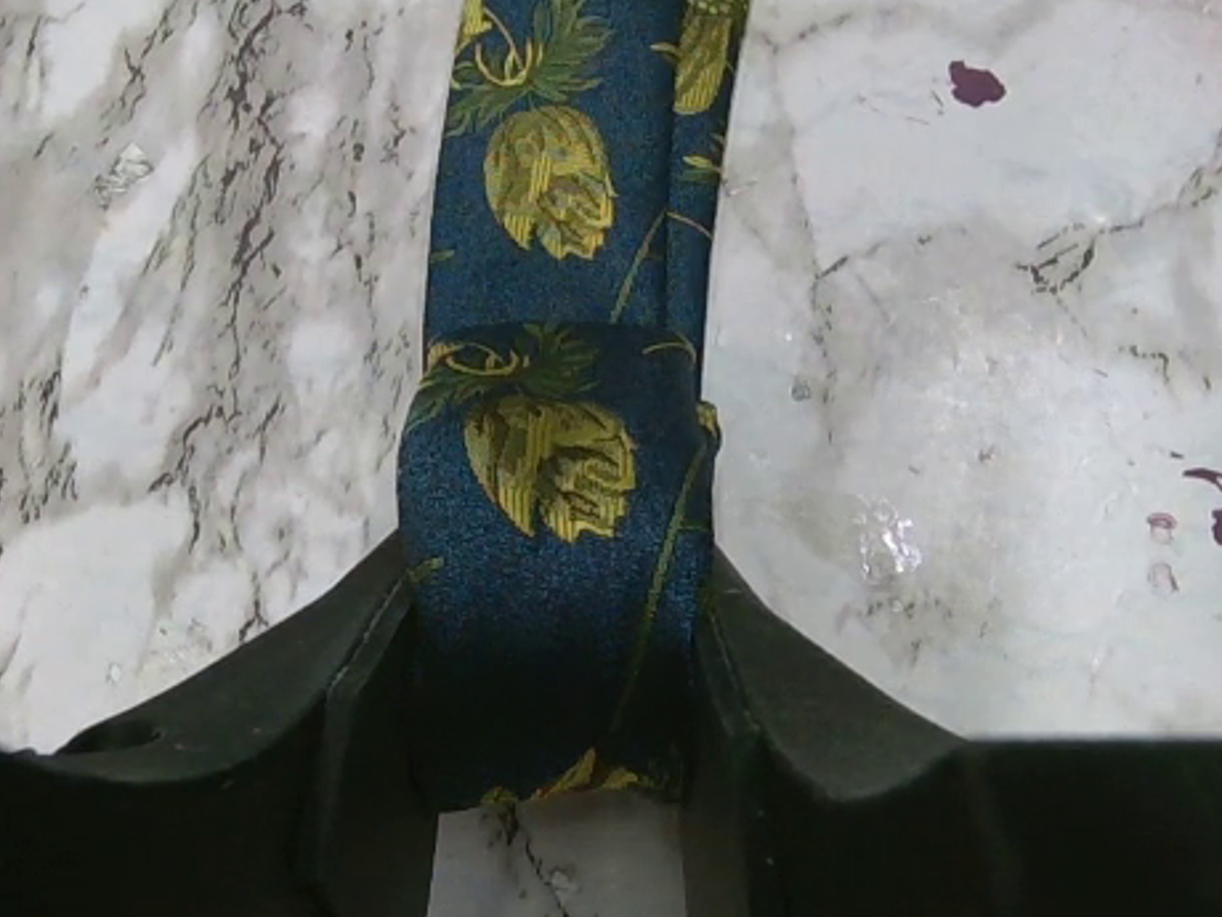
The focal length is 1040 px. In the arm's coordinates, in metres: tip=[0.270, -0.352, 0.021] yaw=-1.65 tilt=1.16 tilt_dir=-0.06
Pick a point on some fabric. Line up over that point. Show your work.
Fabric: pixel (561, 434)
Where the gripper would land: (563, 553)
Offset right in the image: about 0.002 m
Offset up in the image: about 0.007 m
Image right, in the arm's axes = (cos(yaw), sin(yaw)) = (cos(-1.65), sin(-1.65)) = (-0.079, -0.997)
Image up, in the arm's axes = (-sin(yaw), cos(yaw)) = (0.997, -0.079)
Move = offset right * image right + offset up * image up = 0.002 * (-0.079, -0.997) + 0.007 * (0.997, -0.079) = (0.007, -0.003) m
Goal = tip + move = (0.270, -0.352) + (0.007, -0.003) = (0.277, -0.355) m
Distance to move = sqrt(0.007^2 + (-0.003)^2) = 0.008 m
Already lined up (within 0.02 m)? 0.008 < 0.02, so yes
